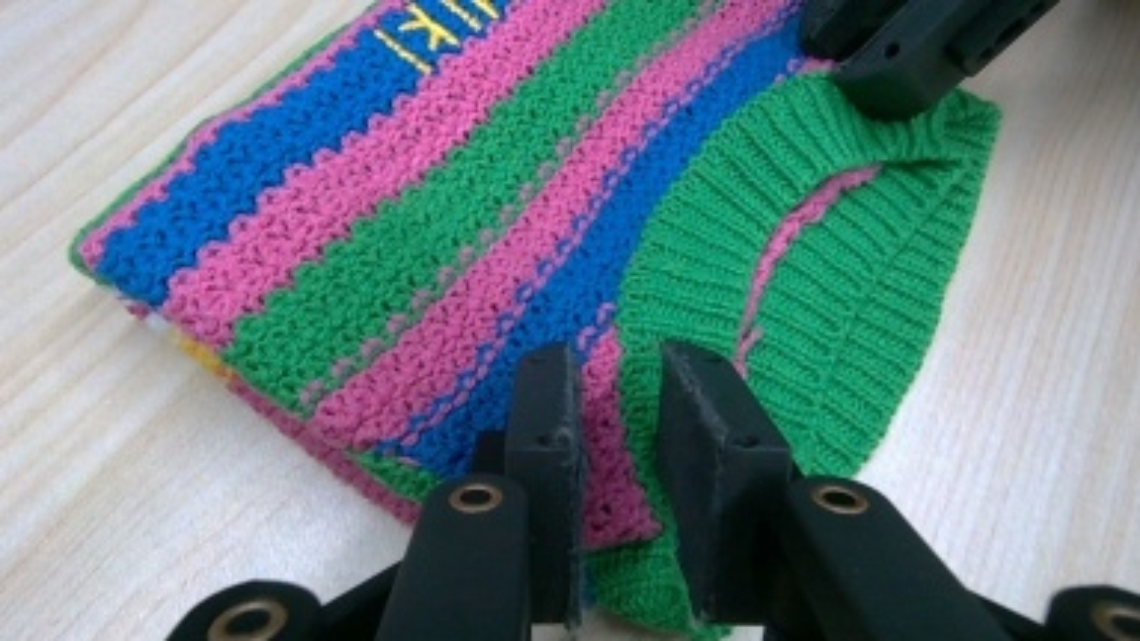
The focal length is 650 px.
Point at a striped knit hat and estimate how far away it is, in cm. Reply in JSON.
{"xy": [523, 173], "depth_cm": 10.8}
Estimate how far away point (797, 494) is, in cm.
6.8
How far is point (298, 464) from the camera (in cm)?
11.8
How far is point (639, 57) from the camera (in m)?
0.126
